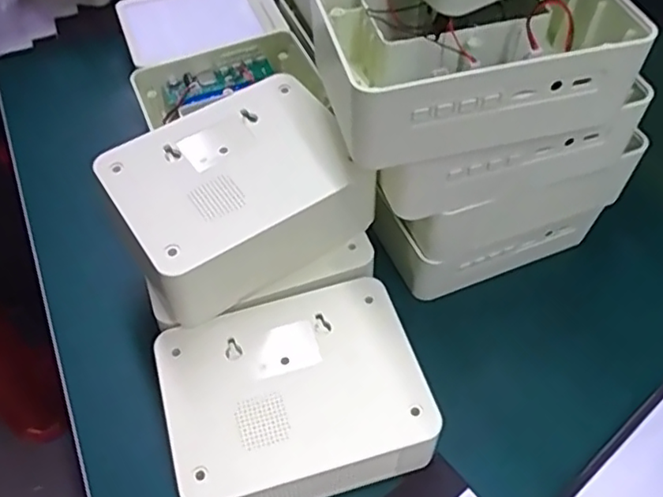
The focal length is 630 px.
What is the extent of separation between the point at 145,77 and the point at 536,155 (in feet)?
1.025

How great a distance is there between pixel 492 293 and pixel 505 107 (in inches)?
6.82

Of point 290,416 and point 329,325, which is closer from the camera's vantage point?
point 290,416

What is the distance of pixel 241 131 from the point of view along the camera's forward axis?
374 mm

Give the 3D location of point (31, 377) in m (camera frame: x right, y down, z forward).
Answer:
(-0.516, 0.223, 1.048)

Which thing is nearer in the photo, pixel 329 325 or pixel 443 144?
pixel 443 144

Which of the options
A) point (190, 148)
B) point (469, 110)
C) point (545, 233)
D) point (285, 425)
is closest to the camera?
point (469, 110)

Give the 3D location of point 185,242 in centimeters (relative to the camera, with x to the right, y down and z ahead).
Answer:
(-7.7, -0.3, 32.5)

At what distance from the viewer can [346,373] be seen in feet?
1.138

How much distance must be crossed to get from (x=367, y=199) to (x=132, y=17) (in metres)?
0.300

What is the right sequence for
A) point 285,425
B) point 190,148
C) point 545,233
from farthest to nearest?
point 545,233, point 190,148, point 285,425

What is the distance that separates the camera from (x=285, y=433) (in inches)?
12.73

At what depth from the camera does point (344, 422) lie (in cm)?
32.8

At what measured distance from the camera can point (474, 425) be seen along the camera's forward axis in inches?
14.93

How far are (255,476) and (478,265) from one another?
0.201 m

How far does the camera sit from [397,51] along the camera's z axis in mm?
312

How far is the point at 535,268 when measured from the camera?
45.1cm

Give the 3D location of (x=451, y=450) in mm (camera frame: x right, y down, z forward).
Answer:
(69, 117, 370)

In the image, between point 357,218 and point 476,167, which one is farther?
point 357,218

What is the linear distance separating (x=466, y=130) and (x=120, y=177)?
0.192 metres

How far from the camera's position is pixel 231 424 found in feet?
1.075

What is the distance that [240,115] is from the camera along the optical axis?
376mm

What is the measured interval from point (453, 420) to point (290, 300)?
0.394 feet
